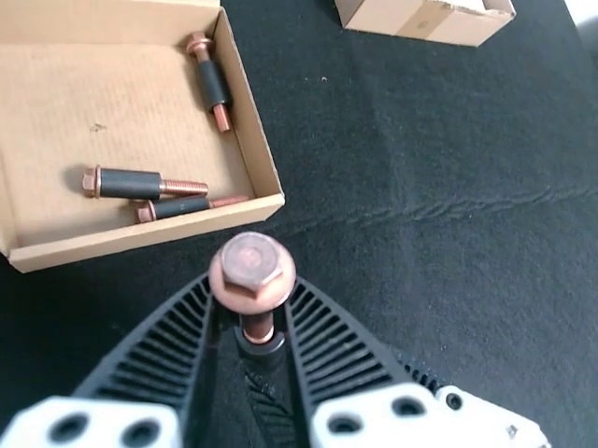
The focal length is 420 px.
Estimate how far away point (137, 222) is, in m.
0.272
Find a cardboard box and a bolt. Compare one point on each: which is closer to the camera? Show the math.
Cardboard box: at (122, 104), depth ≈ 30.3 cm
Bolt: at (253, 269), depth ≈ 10.2 cm
Depths: 10.2 < 30.3
Answer: bolt
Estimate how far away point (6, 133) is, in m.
0.266
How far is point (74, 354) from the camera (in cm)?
23.1
